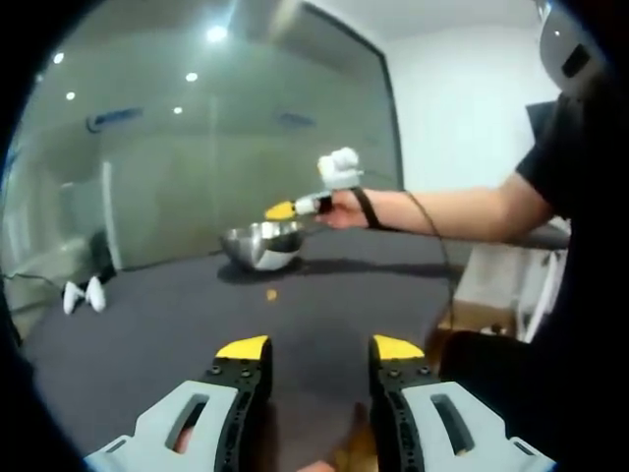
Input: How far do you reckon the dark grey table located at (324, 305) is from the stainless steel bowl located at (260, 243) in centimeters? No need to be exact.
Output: 17
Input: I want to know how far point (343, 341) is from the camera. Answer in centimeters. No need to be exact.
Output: 21
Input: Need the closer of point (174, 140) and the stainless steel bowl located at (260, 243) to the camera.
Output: stainless steel bowl located at (260, 243)
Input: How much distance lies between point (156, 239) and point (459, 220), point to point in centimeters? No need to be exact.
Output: 85
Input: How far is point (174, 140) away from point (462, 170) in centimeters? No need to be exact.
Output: 172
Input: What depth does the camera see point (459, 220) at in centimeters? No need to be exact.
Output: 29
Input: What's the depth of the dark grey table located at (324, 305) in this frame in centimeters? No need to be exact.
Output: 30
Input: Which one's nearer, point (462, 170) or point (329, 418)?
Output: point (329, 418)
